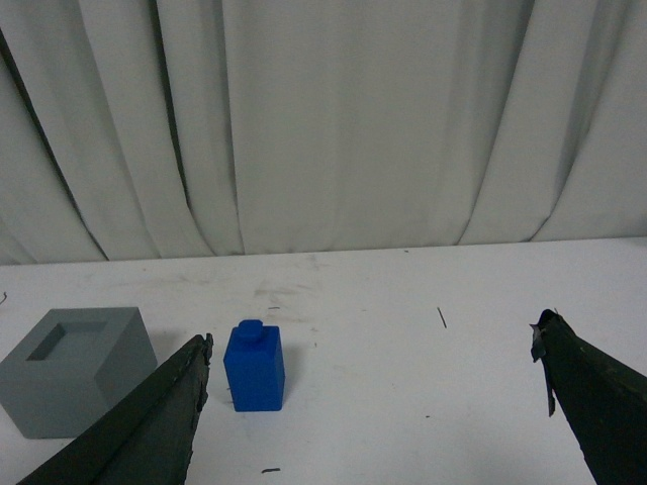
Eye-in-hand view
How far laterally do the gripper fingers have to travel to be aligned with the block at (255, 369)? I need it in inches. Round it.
left by 3 in
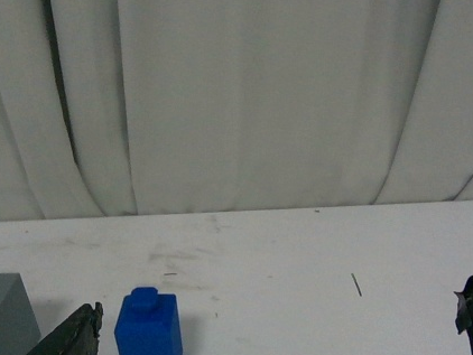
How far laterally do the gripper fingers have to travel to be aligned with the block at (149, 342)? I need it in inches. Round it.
left by 3 in
